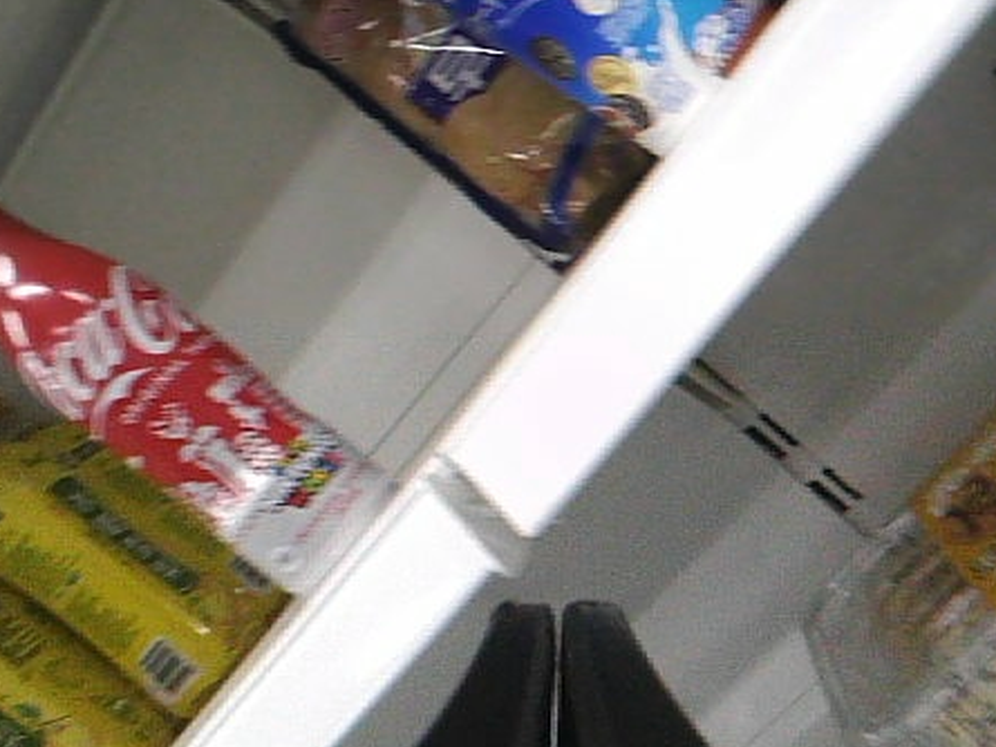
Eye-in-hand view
[INFO] jaw tips to the blue snack bag at (618, 1) forward along the gripper's pointing direction: 28.6 cm.
[INFO] left or right from the gripper to the blue snack bag at (618, 1): Right.
[INFO] wrist cam up-down from the tool axis to the blue snack bag at (618, 1): 6.7 cm up.
